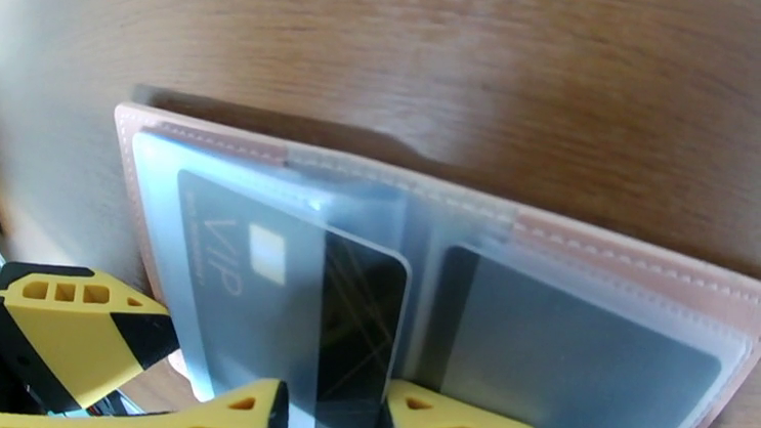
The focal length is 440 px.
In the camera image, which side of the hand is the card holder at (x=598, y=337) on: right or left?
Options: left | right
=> right
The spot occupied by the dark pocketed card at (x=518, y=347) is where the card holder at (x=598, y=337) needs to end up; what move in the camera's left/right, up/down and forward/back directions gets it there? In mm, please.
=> Left: 11 mm, down: 3 mm, forward: 8 mm
